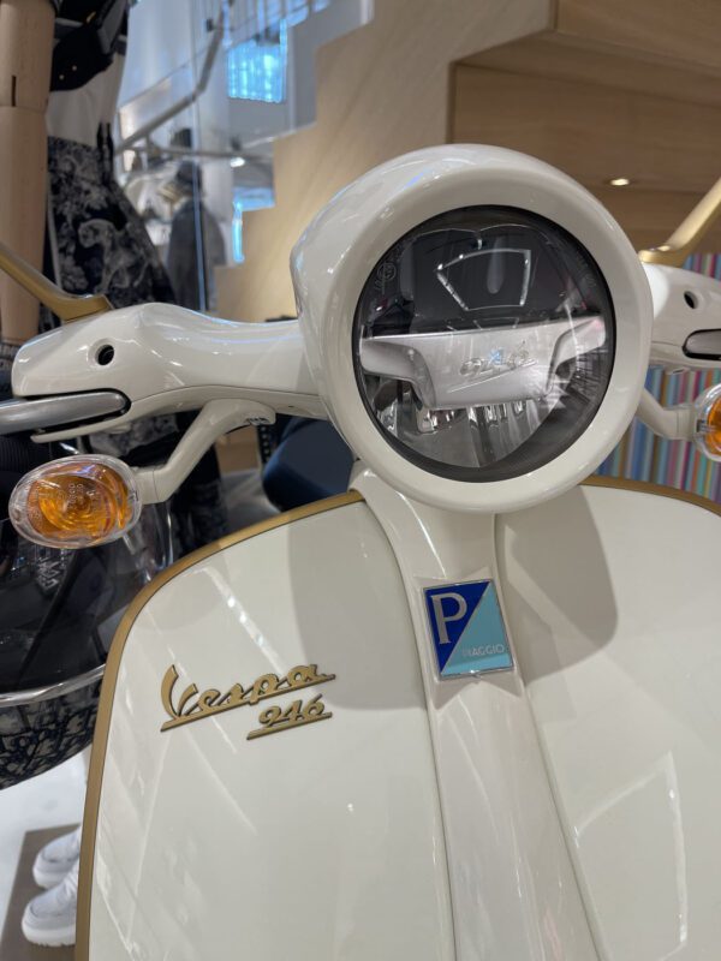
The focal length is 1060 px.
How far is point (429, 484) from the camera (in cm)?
62.7
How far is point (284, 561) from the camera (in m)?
0.72
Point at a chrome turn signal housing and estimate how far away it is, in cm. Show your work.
Position in the image: (76, 502)
Endpoints: (10, 512), (138, 493)
Size in pixels = √((138 - 10)² + (512 - 493)²) = 129 px
Actual size ≈ 8.1 cm
Depth = focal length · actual size / size in pixels = 1060 · 8.1 / 129 = 66.6 cm
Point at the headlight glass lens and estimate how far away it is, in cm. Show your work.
Position in the image: (483, 344)
Endpoints: (445, 476), (522, 212)
Size in pixels = √((522 - 445)² + (476 - 212)²) = 275 px
Actual size ≈ 16.8 cm
Depth = focal length · actual size / size in pixels = 1060 · 16.8 / 275 = 64.8 cm
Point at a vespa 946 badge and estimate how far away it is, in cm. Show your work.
Position in the image: (248, 698)
Endpoints: (162, 703), (320, 698)
Size in pixels = √((320 - 162)² + (703 - 698)²) = 158 px
Actual size ≈ 10.1 cm
Depth = focal length · actual size / size in pixels = 1060 · 10.1 / 158 = 67.8 cm
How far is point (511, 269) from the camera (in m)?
0.64
